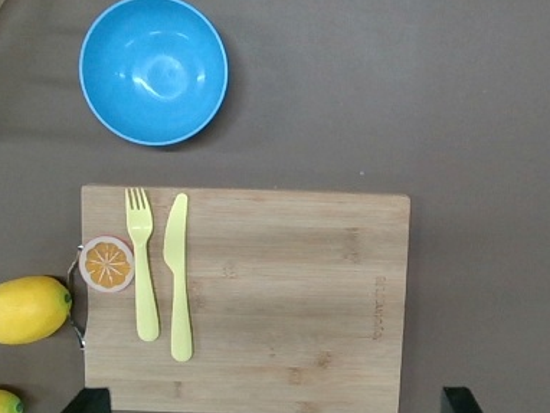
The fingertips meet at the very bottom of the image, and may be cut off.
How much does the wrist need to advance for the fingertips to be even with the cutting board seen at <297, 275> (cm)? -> The cutting board seen at <297, 275> is 40.0 cm ahead.
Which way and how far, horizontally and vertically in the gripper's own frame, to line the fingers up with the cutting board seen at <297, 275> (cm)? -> Aligning the claw with the cutting board seen at <297, 275> in the tool frame takes 0.6 cm left and 6.1 cm down.
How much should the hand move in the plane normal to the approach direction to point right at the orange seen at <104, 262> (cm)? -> In the tool frame, pointing the fingers straight at the orange seen at <104, 262> calls for a shift of 20.1 cm left and 4.7 cm down.
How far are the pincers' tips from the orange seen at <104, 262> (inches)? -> About 17.6 in from the orange seen at <104, 262>.
